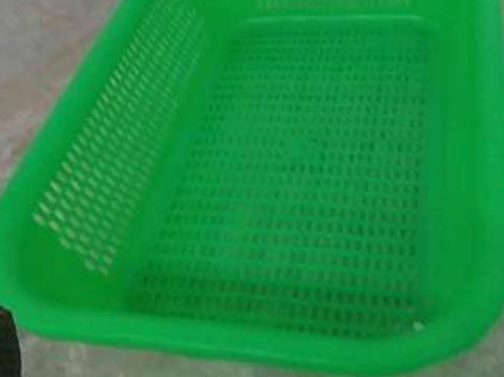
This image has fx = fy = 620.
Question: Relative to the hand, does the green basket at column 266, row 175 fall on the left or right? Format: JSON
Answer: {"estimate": "left"}

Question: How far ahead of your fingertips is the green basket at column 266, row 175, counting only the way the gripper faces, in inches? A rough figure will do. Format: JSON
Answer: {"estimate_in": 12}

